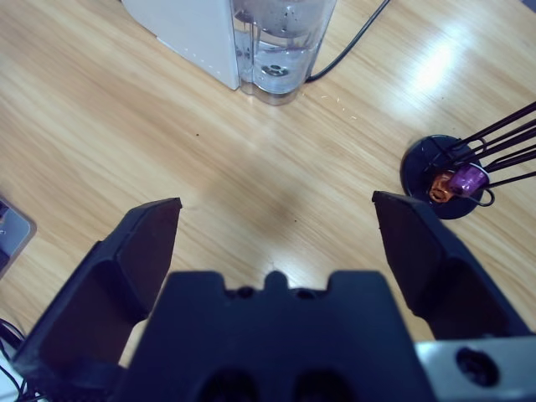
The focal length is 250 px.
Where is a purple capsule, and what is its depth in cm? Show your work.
Pixel: (471, 176)
Edge pixels: (458, 170), (477, 189)
Size in the image = sqrt((477 - 458)^2 + (189 - 170)^2) = 27 px
Actual size: about 2.6 cm
Depth = focal length * actual size / size in the image = 250 * 2.6 / 27 = 24.1 cm
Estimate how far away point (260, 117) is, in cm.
31.8
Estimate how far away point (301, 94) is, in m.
0.328
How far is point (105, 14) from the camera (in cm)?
32.1
